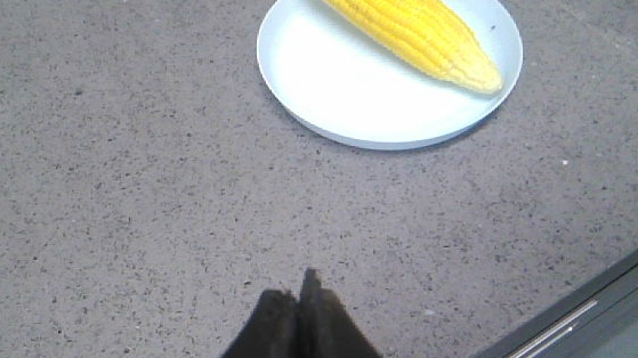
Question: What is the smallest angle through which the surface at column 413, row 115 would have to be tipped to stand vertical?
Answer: 89 degrees

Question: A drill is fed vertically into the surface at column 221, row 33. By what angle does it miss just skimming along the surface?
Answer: 90 degrees

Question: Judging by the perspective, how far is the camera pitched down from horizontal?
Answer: 54 degrees

